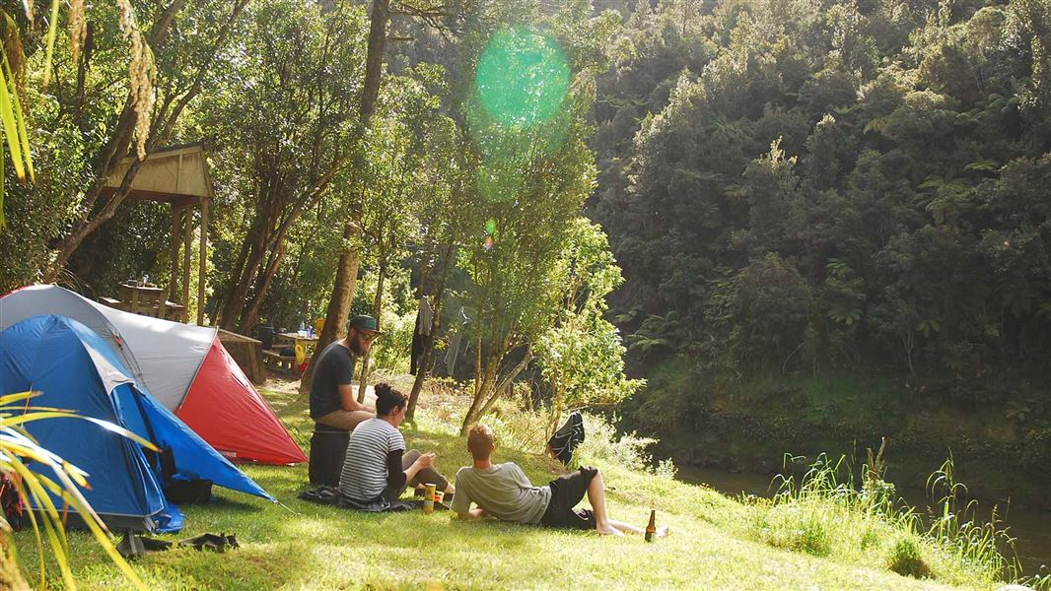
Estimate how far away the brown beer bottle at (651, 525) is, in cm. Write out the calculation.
Endpoints: (654, 508), (649, 541)
Actual size: about 23.2 cm
Apparent size = sqrt((654 - 649)^2 + (541 - 508)^2) = 33 px
Focal length: about 890 px
Depth = focal length * actual size / apparent size = 890 * 23.2 / 33 = 625.7 cm
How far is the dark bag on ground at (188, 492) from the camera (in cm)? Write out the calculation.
Endpoints: (164, 492), (212, 492)
Actual size: about 30.1 cm
Apparent size = 212 - 164 = 48 px
Depth = focal length * actual size / apparent size = 890 * 30.1 / 48 = 558.1 cm
